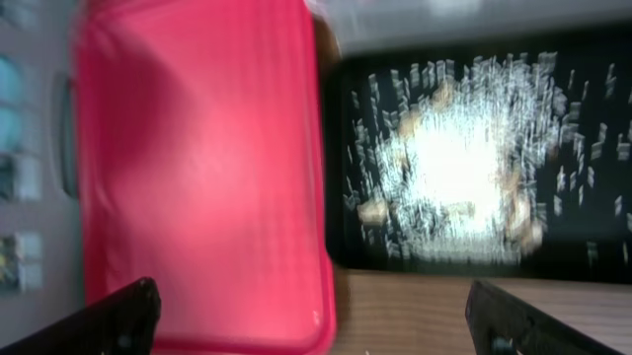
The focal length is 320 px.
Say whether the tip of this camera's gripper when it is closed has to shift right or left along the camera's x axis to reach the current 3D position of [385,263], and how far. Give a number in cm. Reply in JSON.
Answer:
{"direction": "right", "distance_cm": 6.7}

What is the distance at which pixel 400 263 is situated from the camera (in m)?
0.289

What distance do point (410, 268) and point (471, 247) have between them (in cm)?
5.5

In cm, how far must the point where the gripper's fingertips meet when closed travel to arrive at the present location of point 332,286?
21.0

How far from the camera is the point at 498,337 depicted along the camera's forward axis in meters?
0.080

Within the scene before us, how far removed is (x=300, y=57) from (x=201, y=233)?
0.213 metres

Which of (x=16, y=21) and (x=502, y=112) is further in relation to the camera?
(x=16, y=21)

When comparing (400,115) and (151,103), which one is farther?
(151,103)

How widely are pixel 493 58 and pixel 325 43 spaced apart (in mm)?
151

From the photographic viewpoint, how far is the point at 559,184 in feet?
0.843

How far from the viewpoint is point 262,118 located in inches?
13.06

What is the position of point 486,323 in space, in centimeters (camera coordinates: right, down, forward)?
(4.6, 3.9, 8.5)

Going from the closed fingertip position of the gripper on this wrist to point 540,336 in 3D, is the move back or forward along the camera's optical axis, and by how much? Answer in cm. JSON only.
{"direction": "back", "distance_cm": 2.9}

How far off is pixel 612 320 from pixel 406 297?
6.10 inches

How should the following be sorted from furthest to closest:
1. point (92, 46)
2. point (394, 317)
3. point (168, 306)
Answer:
point (92, 46), point (168, 306), point (394, 317)

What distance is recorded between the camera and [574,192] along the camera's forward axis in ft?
0.834

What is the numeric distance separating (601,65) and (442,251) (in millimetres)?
194

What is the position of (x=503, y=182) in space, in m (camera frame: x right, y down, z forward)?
(0.159, 0.005, 0.267)

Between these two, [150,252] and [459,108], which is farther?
[150,252]

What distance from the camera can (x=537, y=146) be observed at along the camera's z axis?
262mm

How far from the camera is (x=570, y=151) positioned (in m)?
0.255

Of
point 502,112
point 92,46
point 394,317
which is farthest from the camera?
point 92,46

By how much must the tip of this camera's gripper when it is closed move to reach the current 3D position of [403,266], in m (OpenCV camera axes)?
(0.082, 0.046, 0.193)

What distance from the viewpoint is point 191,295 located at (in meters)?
0.351

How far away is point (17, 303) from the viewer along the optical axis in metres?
0.326

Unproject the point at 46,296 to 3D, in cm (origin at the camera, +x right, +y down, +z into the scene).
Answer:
(-29.4, 13.2, 35.0)

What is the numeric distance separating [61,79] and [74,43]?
0.164ft
